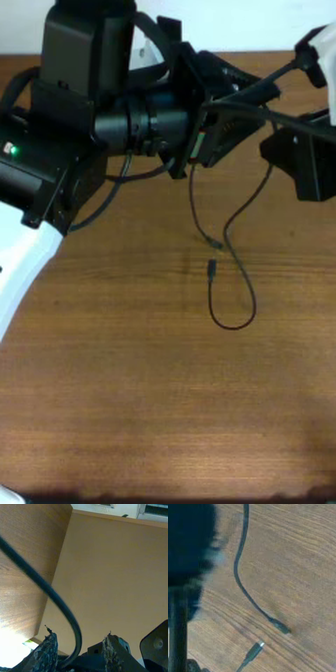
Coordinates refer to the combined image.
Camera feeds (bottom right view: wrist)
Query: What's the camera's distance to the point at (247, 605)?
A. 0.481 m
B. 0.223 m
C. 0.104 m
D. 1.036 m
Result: A. 0.481 m
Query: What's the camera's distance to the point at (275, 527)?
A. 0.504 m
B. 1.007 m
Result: A. 0.504 m
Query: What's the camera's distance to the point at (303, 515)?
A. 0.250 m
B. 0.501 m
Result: B. 0.501 m
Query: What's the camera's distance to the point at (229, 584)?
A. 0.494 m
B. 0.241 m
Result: A. 0.494 m
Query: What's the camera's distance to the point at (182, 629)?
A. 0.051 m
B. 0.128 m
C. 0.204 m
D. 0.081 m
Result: D. 0.081 m
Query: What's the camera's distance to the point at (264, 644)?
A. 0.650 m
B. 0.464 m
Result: B. 0.464 m
